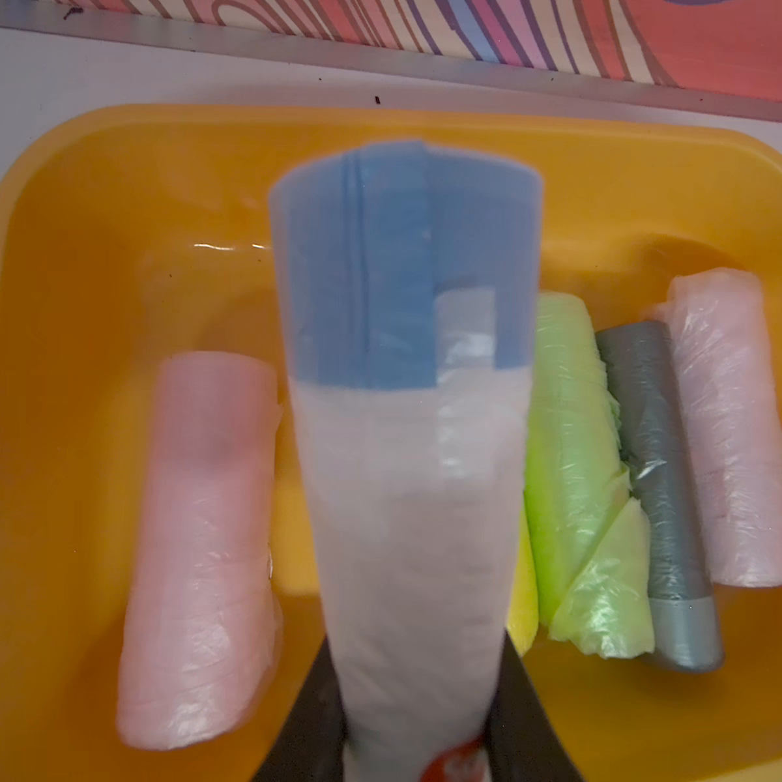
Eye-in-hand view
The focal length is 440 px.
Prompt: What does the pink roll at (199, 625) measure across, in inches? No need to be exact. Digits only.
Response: 2

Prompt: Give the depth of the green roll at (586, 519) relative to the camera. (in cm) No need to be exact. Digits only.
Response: 18

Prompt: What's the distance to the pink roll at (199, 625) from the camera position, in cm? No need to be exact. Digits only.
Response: 16

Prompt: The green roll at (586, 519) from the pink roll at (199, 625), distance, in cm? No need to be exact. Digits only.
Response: 16

